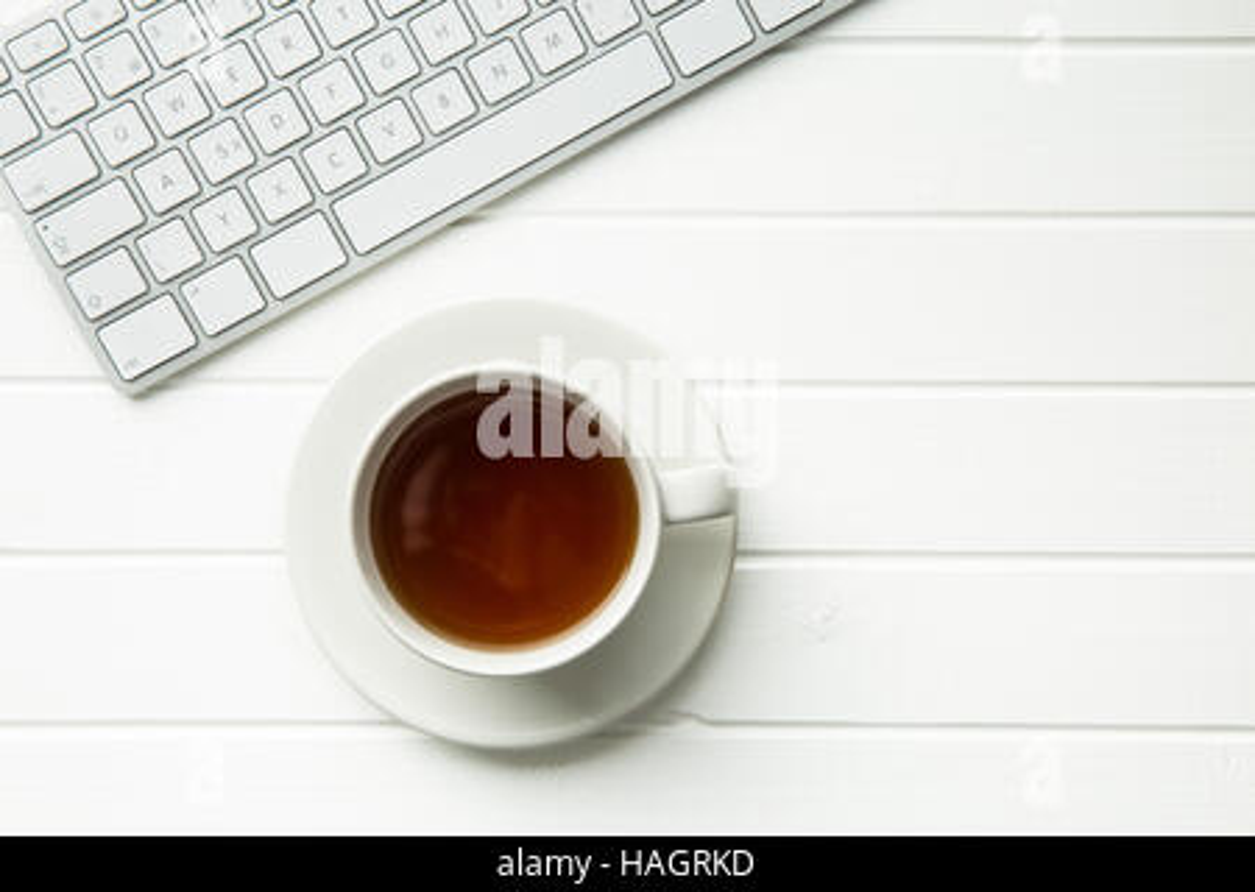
Width-wise, the white ceramic cup near (617,603) comes in at 9cm.
To fit around the white saucer near (400,664), the fingers should spread 14cm.
From the image, the width of the cup of tea near (514,519) is estimated at 9cm.
Taking its longest dimension, the keyboard key near (503,146) measures about 11cm.
